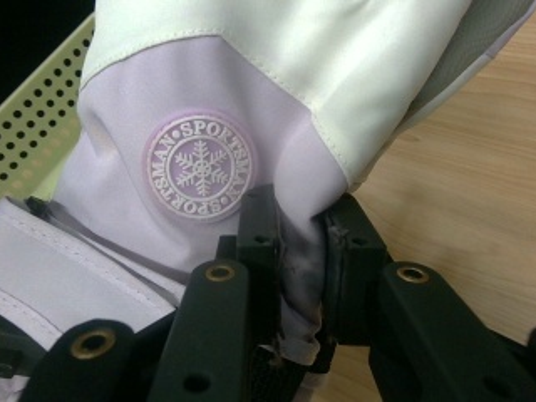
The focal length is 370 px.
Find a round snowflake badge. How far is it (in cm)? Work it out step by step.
Location: (200, 166)
Opposite edges: (154, 139), (243, 192)
Size in the image = √((243 − 154)² + (192 − 139)²) = 104 px
Real size ≈ 2.6 cm
Depth = focal length × real size ÷ size in the image = 370 × 2.6 ÷ 104 = 9.2 cm
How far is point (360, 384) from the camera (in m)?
0.204
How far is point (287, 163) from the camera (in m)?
0.091
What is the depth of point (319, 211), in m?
0.093
